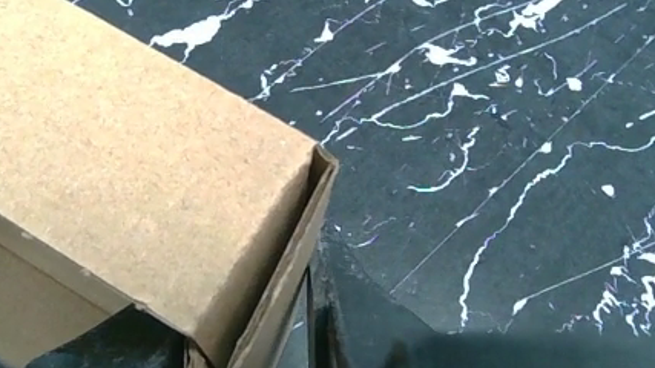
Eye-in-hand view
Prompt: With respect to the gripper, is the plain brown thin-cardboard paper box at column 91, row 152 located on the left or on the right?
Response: left

